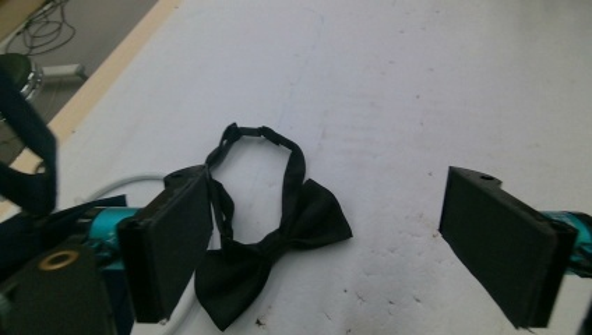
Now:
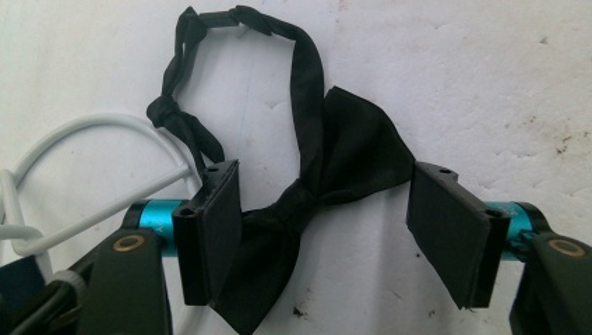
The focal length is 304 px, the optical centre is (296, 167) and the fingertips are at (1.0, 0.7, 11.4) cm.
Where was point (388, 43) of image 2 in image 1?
[346, 161]
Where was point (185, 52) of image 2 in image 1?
[224, 145]
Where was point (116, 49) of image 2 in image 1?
[180, 136]
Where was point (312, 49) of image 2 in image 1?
[300, 156]
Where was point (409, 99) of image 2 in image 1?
[354, 194]
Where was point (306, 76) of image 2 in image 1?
[294, 170]
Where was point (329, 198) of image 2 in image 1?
[294, 241]
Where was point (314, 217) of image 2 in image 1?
[283, 256]
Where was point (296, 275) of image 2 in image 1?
[263, 294]
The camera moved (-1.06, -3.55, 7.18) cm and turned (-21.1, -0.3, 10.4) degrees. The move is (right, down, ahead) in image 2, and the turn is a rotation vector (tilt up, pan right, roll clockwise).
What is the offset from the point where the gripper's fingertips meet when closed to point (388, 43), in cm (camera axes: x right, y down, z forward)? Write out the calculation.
In image 1: (346, 161)
Lens distortion: small
With the camera's turn undone = (346, 161) rotated by (21.1, 0.3, -10.4) degrees = (339, 33)
Shift in x = 339 − 388 = -49 px
Pixels from centre = 339 − 296 = 43 px
Depth = (focal length × move right − pixels from centre × move ahead) ÷ shift = (304 × (-1.06) − 43 × 7.18) ÷ (-49) = (-322.24 − 308.74) ÷ (-49) = -630.98 ÷ (-49) = 12.9 cm
Right of the camera = (x − centre x) × depth ÷ focal length = (388 − 296) × 12.9 ÷ 304 = 3.9 cm
Down from the camera = (y − centre y) × depth ÷ focal length = (43 − 167) × 12.9 ÷ 304 = -5.3 cm
From the fingertips = (right, down, depth) − fingertips = (3.9, -5.3, 12.9) − (1.0, 0.7, 11.4) = (2.9, -6.0, 1.5) cm
Between the fingers? no
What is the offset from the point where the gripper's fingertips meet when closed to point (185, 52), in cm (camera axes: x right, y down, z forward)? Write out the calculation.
In image 1: (224, 145)
Lens distortion: small, but the parallax is too slight for a reliable depth
Depth by eye ≈ 14.7 cm
Right of the camera = (x − centre x) × depth ÷ focal length = (185 − 296) × 14.7 ÷ 304 = -5.4 cm
Down from the camera = (y − centre y) × depth ÷ focal length = (52 − 167) × 14.7 ÷ 304 = -5.6 cm
From the fingertips = (right, down, depth) − fingertips = (-5.4, -5.6, 14.7) − (1.0, 0.7, 11.4) = (-6.4, -6.3, 3.3) cm
Between the fingers? no
